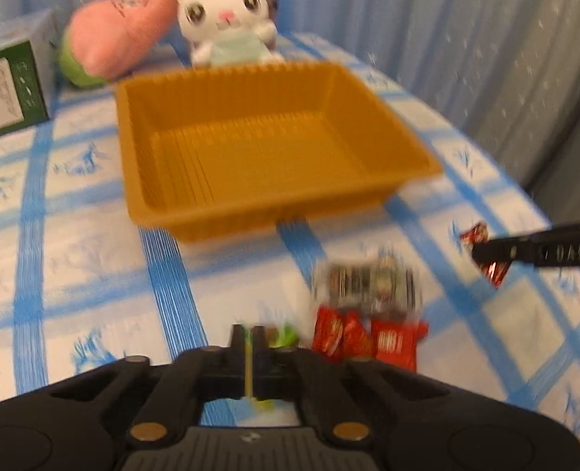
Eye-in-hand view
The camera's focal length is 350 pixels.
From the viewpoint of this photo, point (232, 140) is 0.371 m away.
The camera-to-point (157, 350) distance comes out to 0.216 m.
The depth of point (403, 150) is 0.331 m.
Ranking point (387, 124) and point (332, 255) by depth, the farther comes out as point (387, 124).
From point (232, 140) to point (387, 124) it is 0.169 m.
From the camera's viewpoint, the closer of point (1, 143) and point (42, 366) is point (42, 366).
